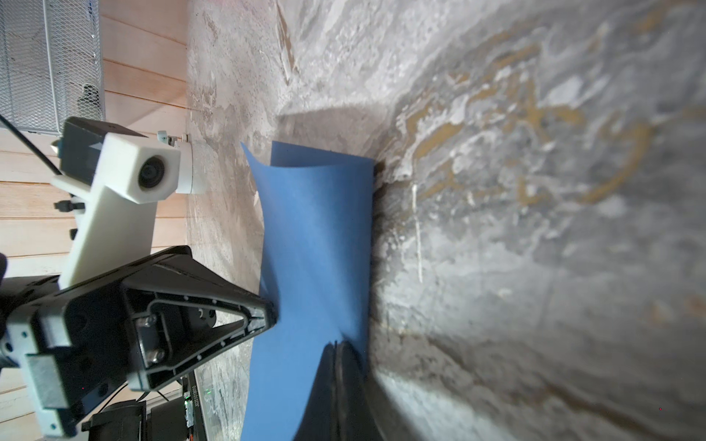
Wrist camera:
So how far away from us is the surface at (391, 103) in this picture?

3.1 inches

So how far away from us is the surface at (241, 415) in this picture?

8.6 inches

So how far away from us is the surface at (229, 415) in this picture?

10.1 inches

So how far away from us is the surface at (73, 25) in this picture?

15.5 inches

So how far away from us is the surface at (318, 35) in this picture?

4.4 inches

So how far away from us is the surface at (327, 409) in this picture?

2.5 inches

